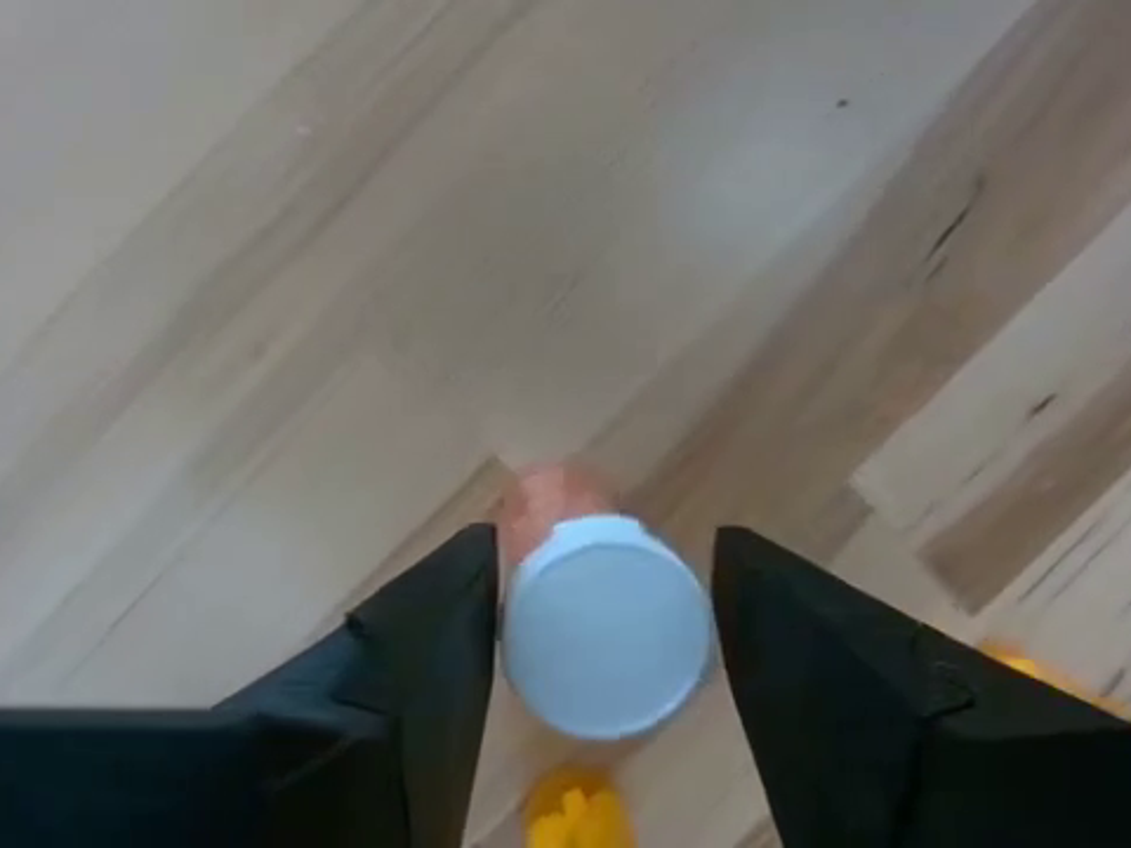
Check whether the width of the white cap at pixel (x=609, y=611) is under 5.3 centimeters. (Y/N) Y
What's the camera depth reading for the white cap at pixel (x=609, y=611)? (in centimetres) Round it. about 8 centimeters
